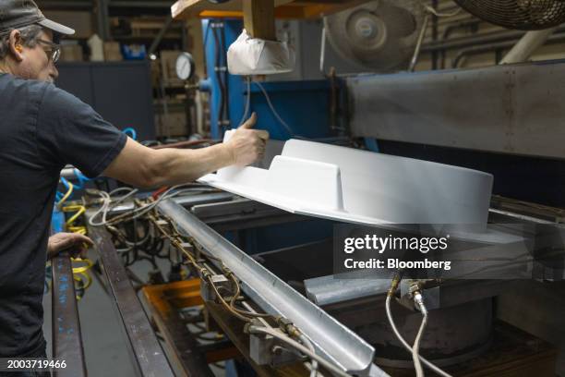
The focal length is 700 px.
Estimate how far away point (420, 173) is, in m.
2.054
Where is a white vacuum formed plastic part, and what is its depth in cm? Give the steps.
Location: (361, 188)
Opposite edges: (203, 176), (488, 199)
Apparent span = sqrt((488 - 203)^2 + (199 - 176)^2) = 286 px
True span: about 85.0 cm
Depth = focal length * true span / apparent span = 700 * 85.0 / 286 = 208.0 cm
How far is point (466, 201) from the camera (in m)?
1.982
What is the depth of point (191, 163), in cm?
216.9
